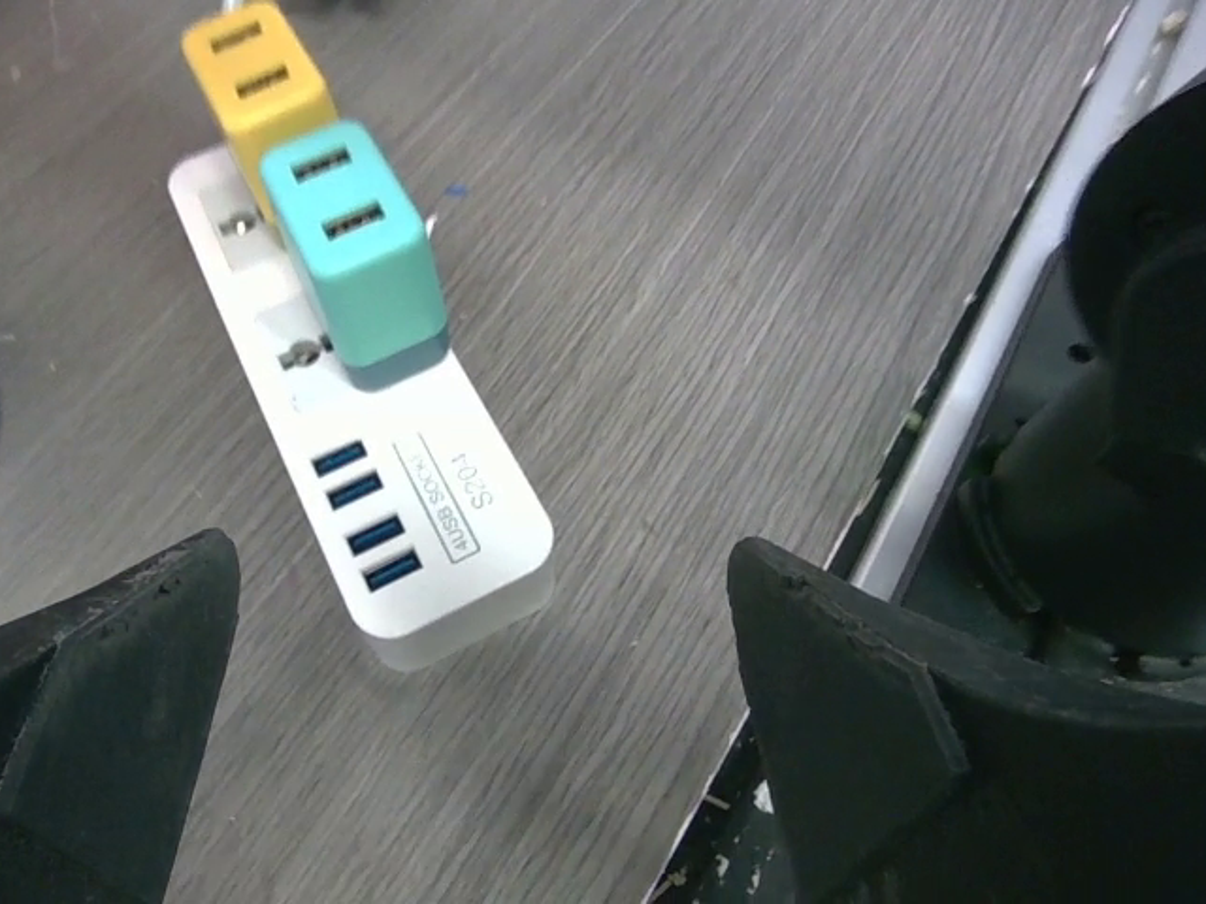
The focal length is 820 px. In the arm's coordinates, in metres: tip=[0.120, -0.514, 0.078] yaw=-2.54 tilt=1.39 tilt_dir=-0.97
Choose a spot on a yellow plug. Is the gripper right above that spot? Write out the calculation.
Yellow plug: at (259, 76)
Where the gripper would land: (487, 615)
Error right in the picture ≈ -0.051 m
Error up in the picture ≈ 0.109 m
Picture right, in the arm's axes = (cos(yaw), sin(yaw)) = (cos(-2.54), sin(-2.54)) = (-0.824, -0.566)
Picture up, in the arm's axes = (-sin(yaw), cos(yaw)) = (0.566, -0.824)
Move = error right · picture right + error up · picture up = -0.051 · (-0.824, -0.566) + 0.109 · (0.566, -0.824) = (0.104, -0.061) m
New position = tip + move = (0.120, -0.514) + (0.104, -0.061) = (0.224, -0.575) m
Length of the move = √(0.104² + (-0.061)²) = 0.121 m
Lined up (within 0.02 m)? 0.121 ≥ 0.02, so no
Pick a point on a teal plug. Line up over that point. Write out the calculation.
Teal plug: at (353, 230)
Where the gripper would land: (487, 615)
Error right in the picture ≈ -0.025 m
Error up in the picture ≈ 0.062 m
Picture right, in the arm's axes = (cos(yaw), sin(yaw)) = (cos(-2.54), sin(-2.54)) = (-0.824, -0.566)
Picture up, in the arm's axes = (-sin(yaw), cos(yaw)) = (0.566, -0.824)
Move = error right · picture right + error up · picture up = -0.025 · (-0.824, -0.566) + 0.062 · (0.566, -0.824) = (0.056, -0.037) m
New position = tip + move = (0.120, -0.514) + (0.056, -0.037) = (0.176, -0.551) m
Length of the move = √(0.056² + (-0.037)²) = 0.067 m
Lined up already (within 0.02 m)? 0.067 ≥ 0.02, so no
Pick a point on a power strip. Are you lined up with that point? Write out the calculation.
Power strip: at (421, 503)
Where the gripper would land: (487, 615)
Error right in the picture ≈ -0.015 m
Error up in the picture ≈ 0.024 m
Picture right, in the arm's axes = (cos(yaw), sin(yaw)) = (cos(-2.54), sin(-2.54)) = (-0.824, -0.566)
Picture up, in the arm's axes = (-sin(yaw), cos(yaw)) = (0.566, -0.824)
Move = error right · picture right + error up · picture up = -0.015 · (-0.824, -0.566) + 0.024 · (0.566, -0.824) = (0.026, -0.011) m
New position = tip + move = (0.120, -0.514) + (0.026, -0.011) = (0.146, -0.525) m
Length of the move = √(0.026² + (-0.011)²) = 0.028 m
Lined up (within 0.02 m)? 0.028 ≥ 0.02, so no
